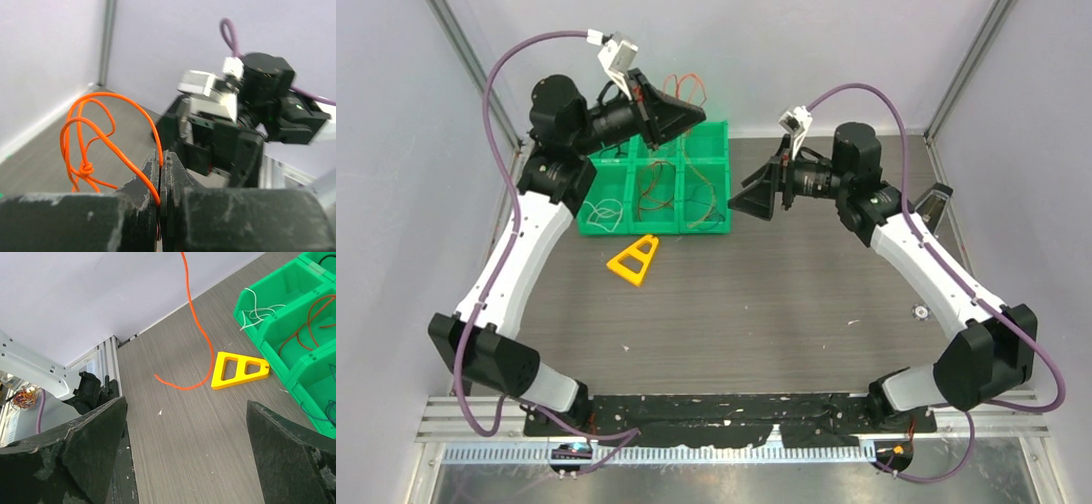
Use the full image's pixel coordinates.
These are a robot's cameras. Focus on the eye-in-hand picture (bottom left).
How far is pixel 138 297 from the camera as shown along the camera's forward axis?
76.6cm

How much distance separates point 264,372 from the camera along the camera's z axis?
0.457 m

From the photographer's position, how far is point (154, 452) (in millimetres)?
524

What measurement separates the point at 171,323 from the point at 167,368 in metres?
0.174

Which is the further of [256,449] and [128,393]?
[128,393]

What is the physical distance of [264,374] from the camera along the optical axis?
1.498 ft

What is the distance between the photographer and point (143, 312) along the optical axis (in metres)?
0.810

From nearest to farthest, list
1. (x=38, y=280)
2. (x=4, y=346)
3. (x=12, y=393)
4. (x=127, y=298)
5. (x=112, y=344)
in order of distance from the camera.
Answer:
(x=4, y=346)
(x=38, y=280)
(x=127, y=298)
(x=112, y=344)
(x=12, y=393)

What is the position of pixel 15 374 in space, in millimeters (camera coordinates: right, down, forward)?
(-297, -7, 470)

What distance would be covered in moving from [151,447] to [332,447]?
49.5 cm

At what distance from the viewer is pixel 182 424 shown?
1.706 ft

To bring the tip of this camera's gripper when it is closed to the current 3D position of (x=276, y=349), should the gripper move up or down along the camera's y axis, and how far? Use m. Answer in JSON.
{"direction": "up", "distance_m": 0.081}

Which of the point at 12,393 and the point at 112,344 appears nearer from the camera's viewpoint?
the point at 112,344

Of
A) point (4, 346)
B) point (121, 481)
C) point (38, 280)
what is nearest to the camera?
point (4, 346)

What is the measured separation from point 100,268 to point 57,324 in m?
0.244

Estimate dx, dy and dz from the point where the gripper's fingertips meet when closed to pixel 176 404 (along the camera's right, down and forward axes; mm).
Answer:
(11, 49, 407)

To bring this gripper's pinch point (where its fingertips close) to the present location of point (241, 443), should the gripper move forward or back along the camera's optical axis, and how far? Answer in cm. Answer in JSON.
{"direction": "forward", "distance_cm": 28.0}

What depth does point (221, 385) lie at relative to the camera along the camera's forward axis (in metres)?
0.500

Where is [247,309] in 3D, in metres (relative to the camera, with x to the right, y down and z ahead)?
(0.196, -0.171, 0.546)

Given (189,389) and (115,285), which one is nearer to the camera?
(189,389)

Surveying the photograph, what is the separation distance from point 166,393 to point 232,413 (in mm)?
189

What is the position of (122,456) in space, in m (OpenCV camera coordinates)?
(-0.110, 0.190, 0.564)

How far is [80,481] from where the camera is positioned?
0.308 feet

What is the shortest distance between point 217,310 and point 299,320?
24.9 cm

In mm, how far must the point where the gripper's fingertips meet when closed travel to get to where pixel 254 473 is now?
321

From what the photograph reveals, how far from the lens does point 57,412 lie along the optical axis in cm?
79.5

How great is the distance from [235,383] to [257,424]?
384 mm
